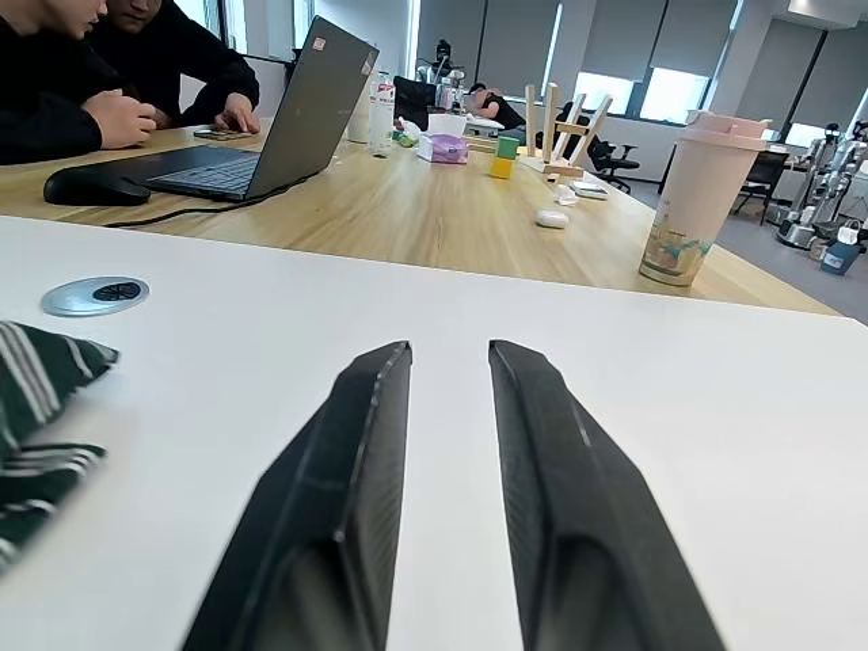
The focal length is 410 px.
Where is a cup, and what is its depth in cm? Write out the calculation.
Pixel: (699, 197)
Endpoints: (666, 180), (730, 209)
Apparent size = √((730 - 666)² + (209 - 180)²) = 70 px
Physical size ≈ 7.1 cm
Distance = focal length · physical size / apparent size = 410 · 7.1 / 70 = 41.6 cm
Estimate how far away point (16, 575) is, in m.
0.137
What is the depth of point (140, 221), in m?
0.439
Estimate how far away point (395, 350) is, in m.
0.087
